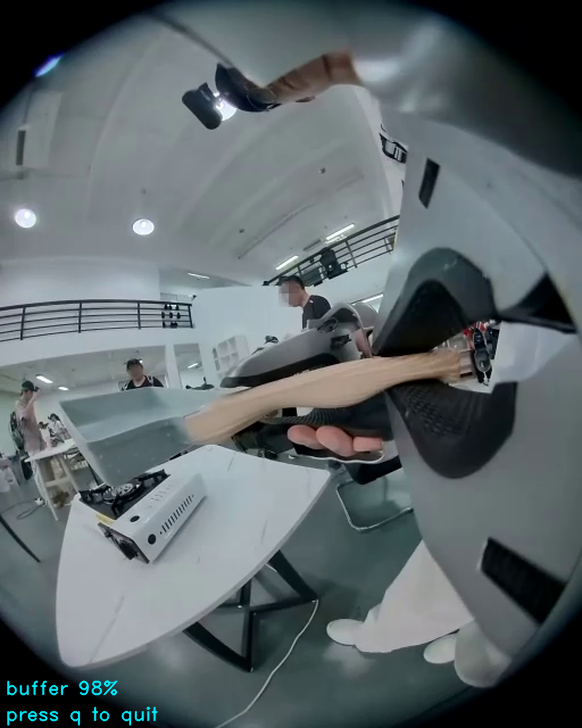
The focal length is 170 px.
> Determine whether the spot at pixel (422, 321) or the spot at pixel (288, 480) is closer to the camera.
The spot at pixel (422, 321).
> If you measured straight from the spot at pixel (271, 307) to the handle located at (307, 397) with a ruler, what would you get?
~124.6 inches.
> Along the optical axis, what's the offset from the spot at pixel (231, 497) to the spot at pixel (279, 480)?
~2.4 inches.
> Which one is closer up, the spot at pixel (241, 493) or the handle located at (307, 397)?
The handle located at (307, 397).
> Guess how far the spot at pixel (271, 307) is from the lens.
~120.4 inches.
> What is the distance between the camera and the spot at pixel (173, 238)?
~142.0 inches.
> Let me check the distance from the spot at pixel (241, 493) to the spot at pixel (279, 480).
~4.5 inches.
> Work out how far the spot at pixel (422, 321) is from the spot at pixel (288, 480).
~20.5 inches.
